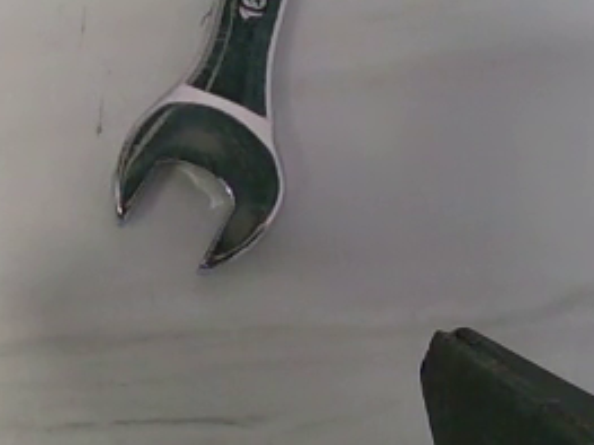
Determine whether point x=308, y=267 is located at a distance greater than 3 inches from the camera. Yes.
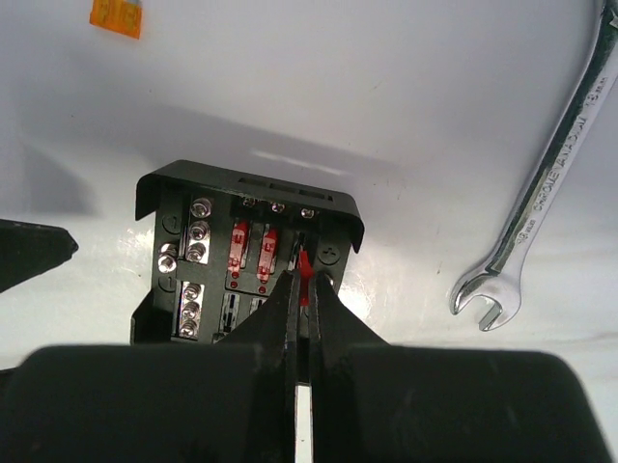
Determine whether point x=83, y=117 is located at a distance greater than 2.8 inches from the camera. Yes.
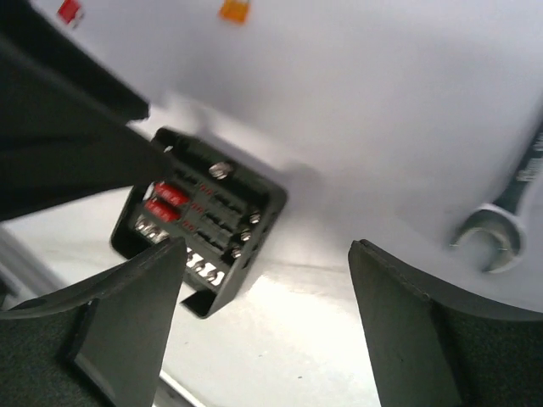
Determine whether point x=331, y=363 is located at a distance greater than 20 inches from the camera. No.
